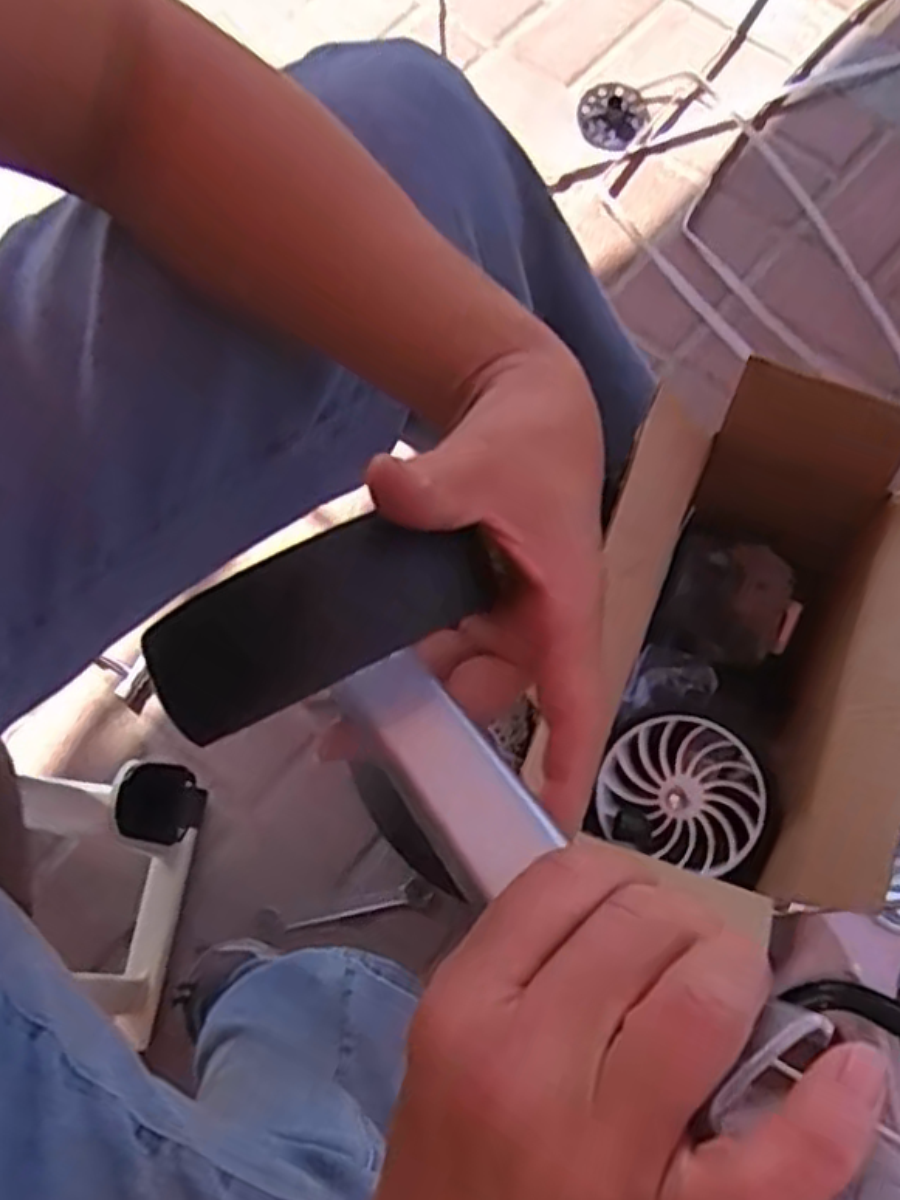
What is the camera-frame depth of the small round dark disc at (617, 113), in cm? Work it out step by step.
Edge pixels: (575, 117), (651, 117)
Actual span parallel to the image plane ≈ 8.1 cm
Span in pixels = 651 − 575 = 76 px
Focal length ≈ 930 px
Depth = focal length × actual span / span in pixels = 930 × 8.1 / 76 = 99.1 cm
